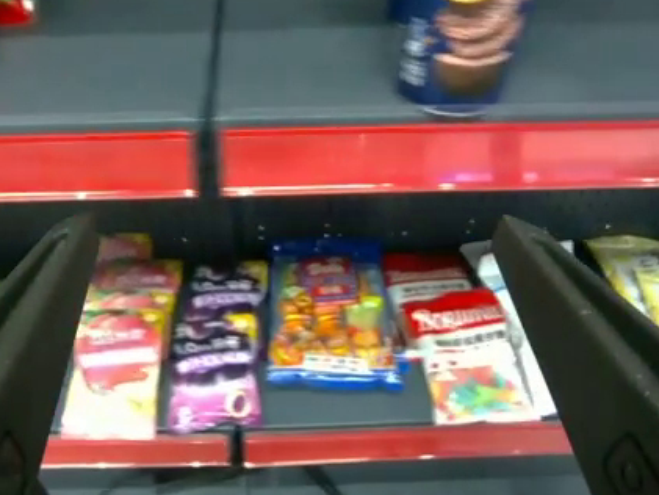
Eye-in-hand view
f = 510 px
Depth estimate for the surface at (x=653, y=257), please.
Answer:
The surface at (x=653, y=257) sits about 845 millimetres away.
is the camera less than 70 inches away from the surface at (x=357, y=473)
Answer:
yes
